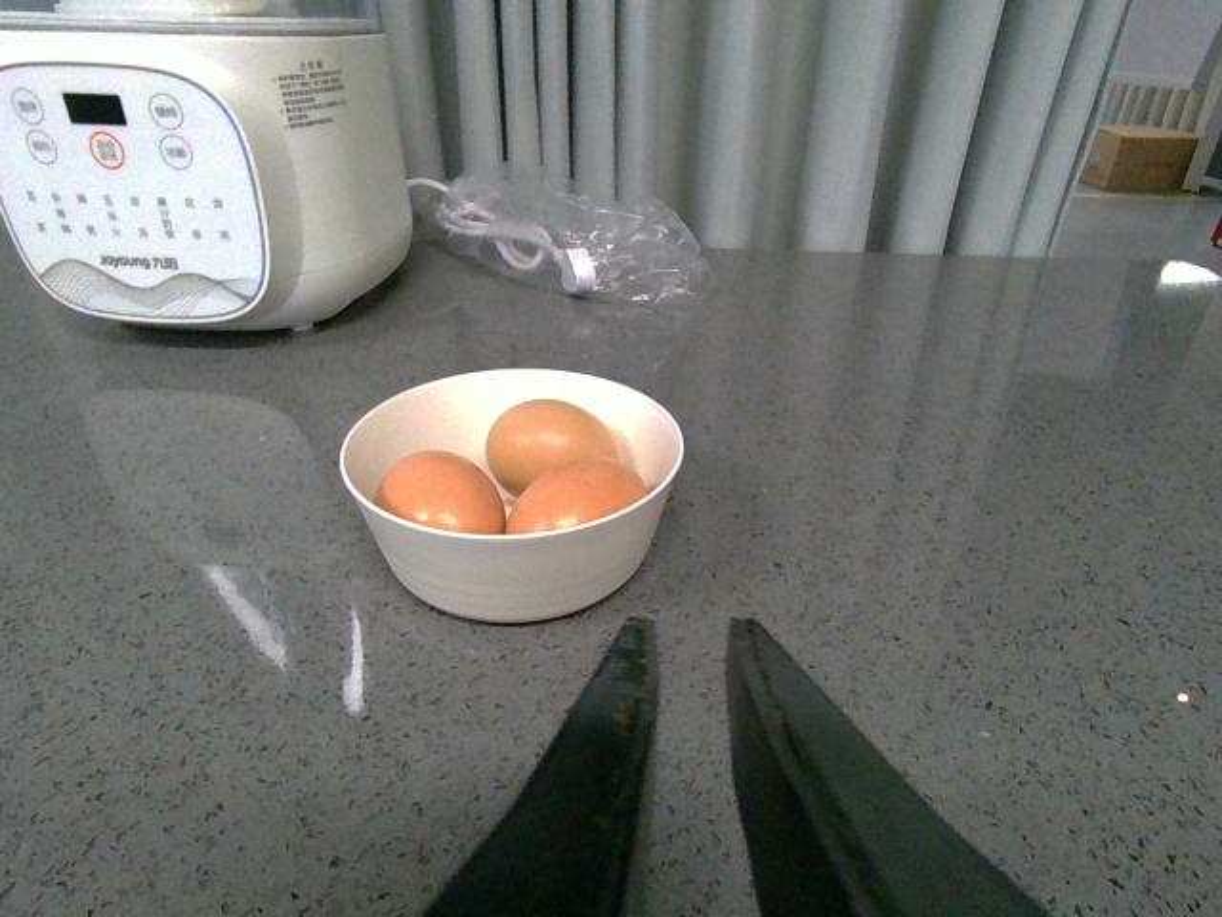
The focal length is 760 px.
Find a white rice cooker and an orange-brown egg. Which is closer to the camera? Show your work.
White rice cooker: at (201, 176), depth ≈ 38.7 cm
Orange-brown egg: at (434, 488), depth ≈ 24.9 cm
Compare the depths: 24.9 < 38.7
Closer: orange-brown egg
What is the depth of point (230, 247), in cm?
40.6
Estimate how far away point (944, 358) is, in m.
0.465
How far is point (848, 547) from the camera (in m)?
0.295
